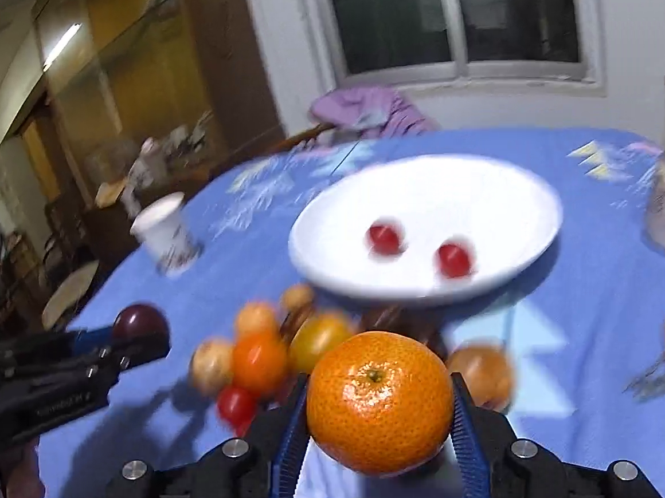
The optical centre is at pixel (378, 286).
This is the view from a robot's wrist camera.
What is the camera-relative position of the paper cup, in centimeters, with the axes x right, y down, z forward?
(-26.1, -7.5, 35.5)
